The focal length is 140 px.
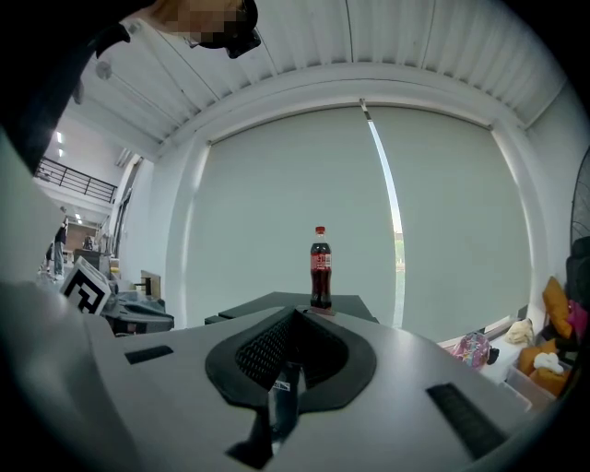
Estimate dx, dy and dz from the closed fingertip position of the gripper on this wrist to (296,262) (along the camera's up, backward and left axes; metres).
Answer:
(-0.096, -0.751, -0.001)

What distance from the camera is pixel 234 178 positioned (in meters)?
1.122

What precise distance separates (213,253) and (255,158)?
893 mm

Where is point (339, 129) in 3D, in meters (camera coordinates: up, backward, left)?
(0.891, -0.942, -0.346)

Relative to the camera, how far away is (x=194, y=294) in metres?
1.043

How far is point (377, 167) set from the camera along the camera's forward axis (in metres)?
0.820

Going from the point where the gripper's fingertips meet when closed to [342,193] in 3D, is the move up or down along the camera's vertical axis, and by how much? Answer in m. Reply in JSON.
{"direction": "up", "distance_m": 0.346}

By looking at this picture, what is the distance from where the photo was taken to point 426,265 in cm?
64.9

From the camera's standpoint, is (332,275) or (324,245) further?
(332,275)

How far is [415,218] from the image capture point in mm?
709

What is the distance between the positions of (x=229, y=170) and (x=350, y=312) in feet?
4.672

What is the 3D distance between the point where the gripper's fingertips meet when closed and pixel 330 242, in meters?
0.749

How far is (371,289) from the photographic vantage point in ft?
2.362

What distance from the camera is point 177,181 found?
1097 mm

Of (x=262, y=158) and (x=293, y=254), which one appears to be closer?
(x=293, y=254)

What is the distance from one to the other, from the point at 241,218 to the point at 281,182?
1.367 feet

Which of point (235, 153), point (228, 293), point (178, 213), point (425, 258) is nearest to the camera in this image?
point (425, 258)

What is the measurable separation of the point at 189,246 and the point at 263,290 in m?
0.895

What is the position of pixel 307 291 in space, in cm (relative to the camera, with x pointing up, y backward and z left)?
(-32.4, -81.1, -6.1)

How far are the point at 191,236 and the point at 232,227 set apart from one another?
0.541 m

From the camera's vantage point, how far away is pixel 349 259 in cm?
78.0

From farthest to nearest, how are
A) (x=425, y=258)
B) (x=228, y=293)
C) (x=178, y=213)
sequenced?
(x=178, y=213)
(x=228, y=293)
(x=425, y=258)

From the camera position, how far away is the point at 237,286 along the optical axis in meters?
0.939

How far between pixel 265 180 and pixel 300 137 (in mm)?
480

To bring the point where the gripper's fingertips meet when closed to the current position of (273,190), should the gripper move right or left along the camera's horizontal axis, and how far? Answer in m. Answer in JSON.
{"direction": "left", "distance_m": 0.171}

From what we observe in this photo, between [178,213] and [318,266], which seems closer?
[318,266]

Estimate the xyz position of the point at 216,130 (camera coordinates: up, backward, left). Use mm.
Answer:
(1258, -1243, 945)
